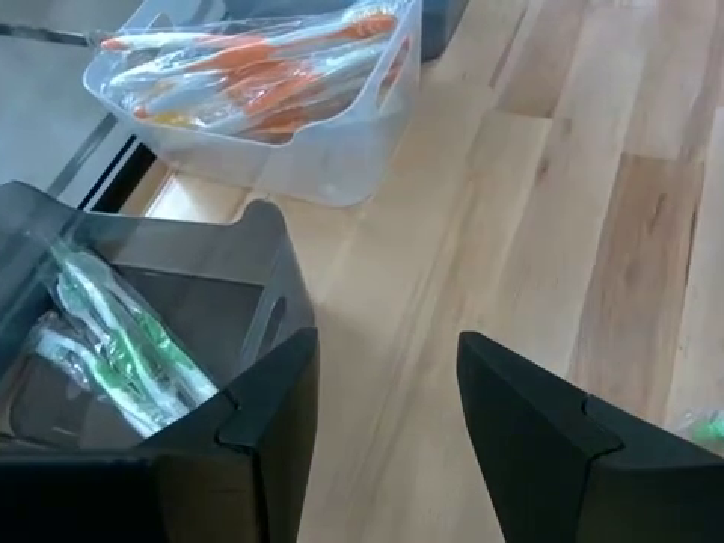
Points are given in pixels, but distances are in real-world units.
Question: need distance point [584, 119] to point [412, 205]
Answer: approximately 12.3 cm

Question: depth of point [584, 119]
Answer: approximately 31.4 cm

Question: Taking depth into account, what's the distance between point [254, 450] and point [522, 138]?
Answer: approximately 30.2 cm

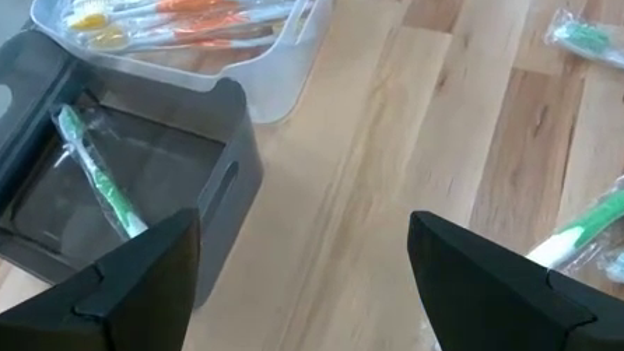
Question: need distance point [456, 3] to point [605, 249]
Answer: approximately 19.8 cm

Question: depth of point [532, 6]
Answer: approximately 33.9 cm

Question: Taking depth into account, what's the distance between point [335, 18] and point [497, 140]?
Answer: approximately 15.5 cm

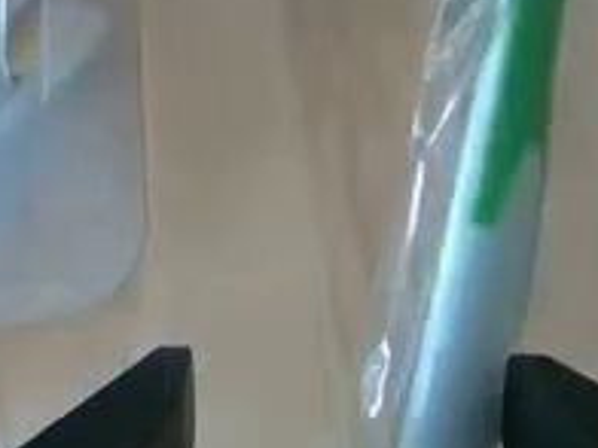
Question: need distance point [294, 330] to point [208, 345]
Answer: approximately 2.5 cm

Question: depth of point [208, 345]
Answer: approximately 25.9 cm

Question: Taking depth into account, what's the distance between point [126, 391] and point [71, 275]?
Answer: approximately 17.2 cm

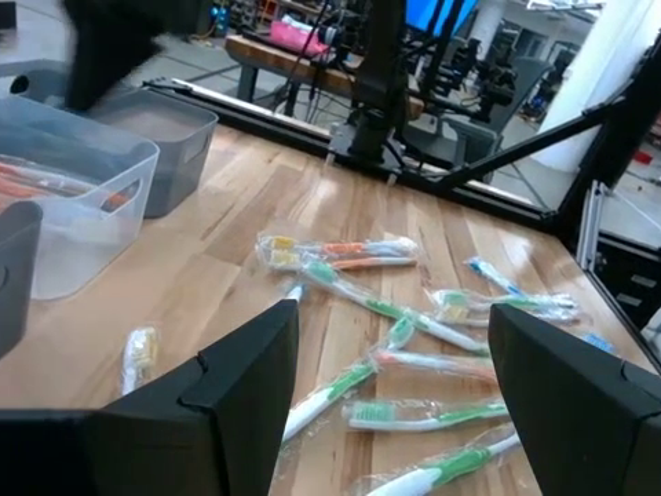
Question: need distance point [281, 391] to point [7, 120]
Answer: approximately 42.8 cm

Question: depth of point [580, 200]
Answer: approximately 70.6 cm

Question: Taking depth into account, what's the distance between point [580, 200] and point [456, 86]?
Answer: approximately 161.9 cm

